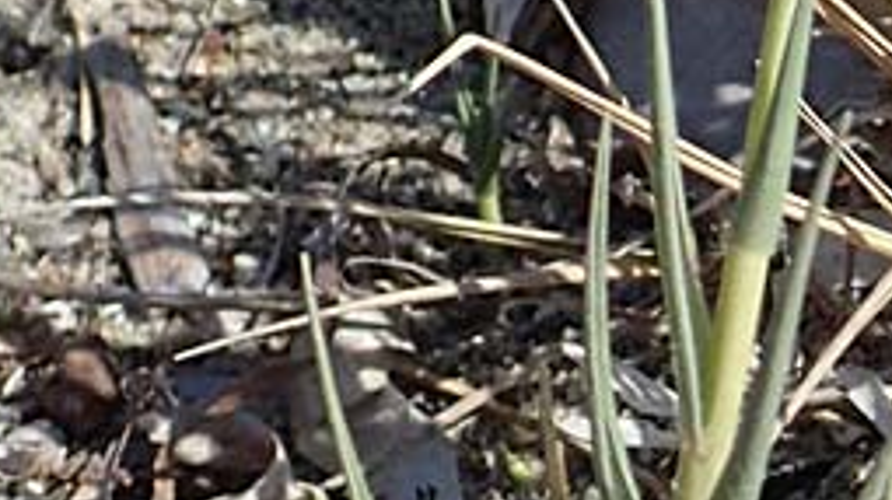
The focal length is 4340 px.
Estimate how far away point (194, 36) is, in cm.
61.5
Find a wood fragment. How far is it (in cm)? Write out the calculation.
Position in the image: (141, 176)
Edges: (103, 36), (176, 295)
Size in the image = √((176 - 103)² + (295 - 36)²) = 269 px
Physical size ≈ 3.7 cm
Distance from the camera = focal length × physical size / size in the image = 4340 × 3.7 / 269 = 59.7 cm
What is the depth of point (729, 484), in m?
0.368
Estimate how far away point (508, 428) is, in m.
0.568
